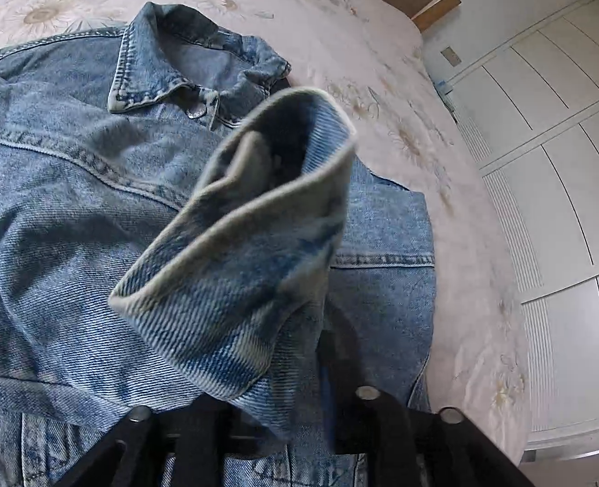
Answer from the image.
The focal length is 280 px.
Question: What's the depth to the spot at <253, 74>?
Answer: Estimated at 0.218 meters.

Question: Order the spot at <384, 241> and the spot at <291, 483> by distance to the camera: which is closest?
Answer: The spot at <291, 483>.

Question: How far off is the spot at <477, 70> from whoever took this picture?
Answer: It's 1.442 meters away.

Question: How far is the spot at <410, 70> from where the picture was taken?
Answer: 0.789 meters or so.

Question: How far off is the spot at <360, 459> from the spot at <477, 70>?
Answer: It's about 2.270 meters.

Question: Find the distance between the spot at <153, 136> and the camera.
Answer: The spot at <153, 136> sits about 0.152 meters away.

